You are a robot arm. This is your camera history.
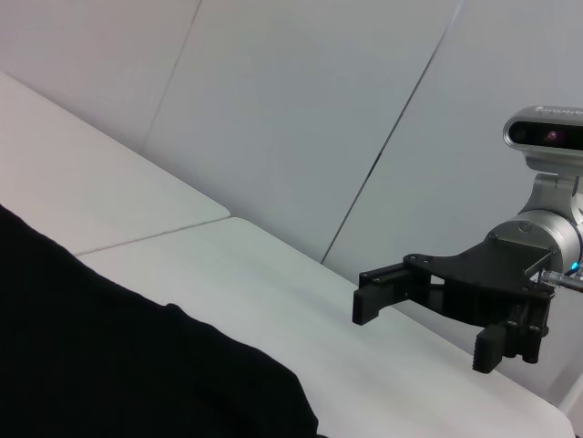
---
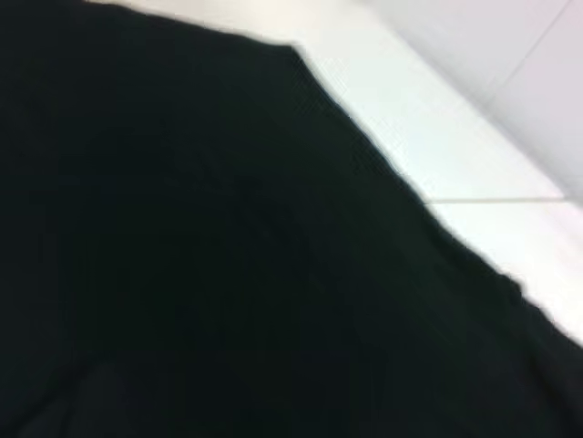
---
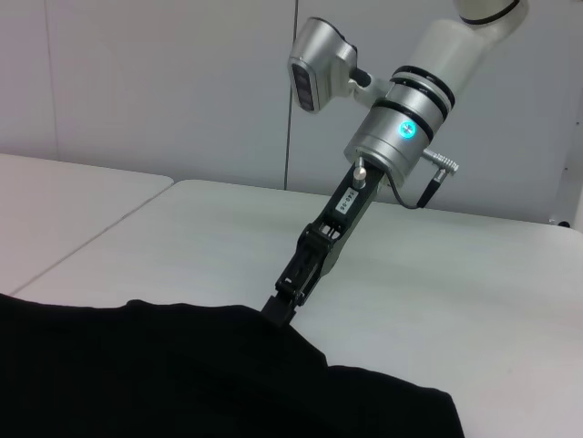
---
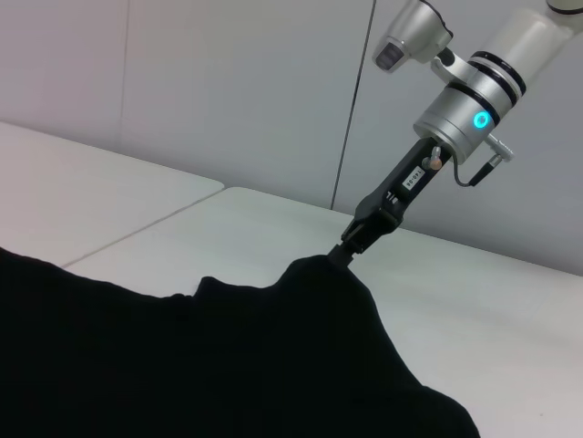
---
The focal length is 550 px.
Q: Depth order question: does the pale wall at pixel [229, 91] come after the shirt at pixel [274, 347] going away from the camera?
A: Yes.
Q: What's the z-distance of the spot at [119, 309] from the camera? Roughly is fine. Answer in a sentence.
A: From where the picture was taken, the spot at [119, 309] is about 449mm away.
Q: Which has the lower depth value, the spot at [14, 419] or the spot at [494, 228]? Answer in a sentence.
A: Of the spot at [494, 228] and the spot at [14, 419], the one nearer the lens is the spot at [14, 419].
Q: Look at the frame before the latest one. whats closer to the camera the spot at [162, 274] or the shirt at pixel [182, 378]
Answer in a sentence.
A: Comparing how far the spot at [162, 274] and the shirt at pixel [182, 378] are from the camera, the nearer is the shirt at pixel [182, 378].
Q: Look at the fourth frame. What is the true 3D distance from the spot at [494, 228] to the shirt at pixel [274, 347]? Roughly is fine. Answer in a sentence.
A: The real-world distance between the spot at [494, 228] and the shirt at pixel [274, 347] is approximately 469mm.
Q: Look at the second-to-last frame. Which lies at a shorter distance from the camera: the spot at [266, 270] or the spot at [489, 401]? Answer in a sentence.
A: Of the two, the spot at [266, 270] and the spot at [489, 401], the one nearest the camera is the spot at [489, 401].
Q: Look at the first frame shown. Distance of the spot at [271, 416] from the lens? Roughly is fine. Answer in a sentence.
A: Relative to the camera, the spot at [271, 416] sits at a depth of 447mm.
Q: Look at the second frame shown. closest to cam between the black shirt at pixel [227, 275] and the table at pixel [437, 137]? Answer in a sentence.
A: Depth-wise, of the black shirt at pixel [227, 275] and the table at pixel [437, 137], the nearer is the black shirt.
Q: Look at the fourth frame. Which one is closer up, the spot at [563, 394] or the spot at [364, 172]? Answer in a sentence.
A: Depth-wise, of the spot at [563, 394] and the spot at [364, 172], the nearer is the spot at [563, 394].
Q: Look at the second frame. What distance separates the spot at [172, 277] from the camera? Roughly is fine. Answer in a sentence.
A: Along the camera's viewing axis, the spot at [172, 277] is 325mm out.
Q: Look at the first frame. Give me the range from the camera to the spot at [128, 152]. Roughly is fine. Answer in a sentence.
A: The distance from the camera to the spot at [128, 152] is 923mm.
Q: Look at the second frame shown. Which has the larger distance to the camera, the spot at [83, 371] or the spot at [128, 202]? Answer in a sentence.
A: Depth comparison of the spot at [83, 371] and the spot at [128, 202]: the farther is the spot at [128, 202].
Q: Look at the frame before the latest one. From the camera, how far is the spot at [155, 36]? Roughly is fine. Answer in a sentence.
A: The camera sees the spot at [155, 36] at a depth of 780mm.
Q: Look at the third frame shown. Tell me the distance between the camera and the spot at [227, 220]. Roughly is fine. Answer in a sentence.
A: The distance from the camera to the spot at [227, 220] comes out to 689mm.
